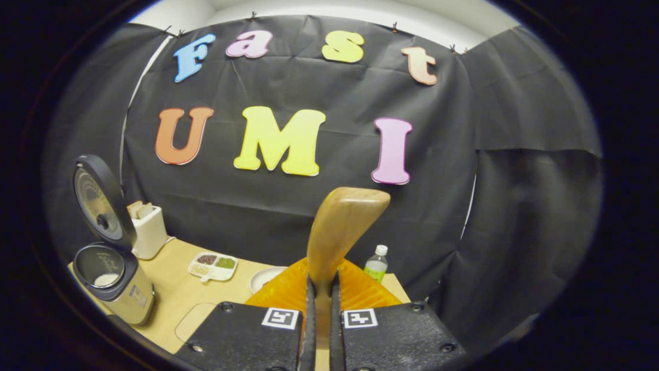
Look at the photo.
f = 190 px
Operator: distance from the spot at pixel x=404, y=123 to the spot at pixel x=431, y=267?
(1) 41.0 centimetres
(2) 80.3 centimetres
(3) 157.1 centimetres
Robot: 2
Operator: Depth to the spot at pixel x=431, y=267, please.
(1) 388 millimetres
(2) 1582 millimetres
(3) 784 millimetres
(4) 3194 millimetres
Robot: 3
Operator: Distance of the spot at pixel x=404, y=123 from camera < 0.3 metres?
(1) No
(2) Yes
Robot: 1
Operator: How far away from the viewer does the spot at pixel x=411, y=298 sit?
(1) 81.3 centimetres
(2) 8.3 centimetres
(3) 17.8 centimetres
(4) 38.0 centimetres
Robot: 1
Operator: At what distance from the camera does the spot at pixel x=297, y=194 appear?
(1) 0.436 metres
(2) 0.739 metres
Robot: 2
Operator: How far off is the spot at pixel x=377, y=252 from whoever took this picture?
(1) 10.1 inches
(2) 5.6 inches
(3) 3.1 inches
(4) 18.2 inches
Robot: 4
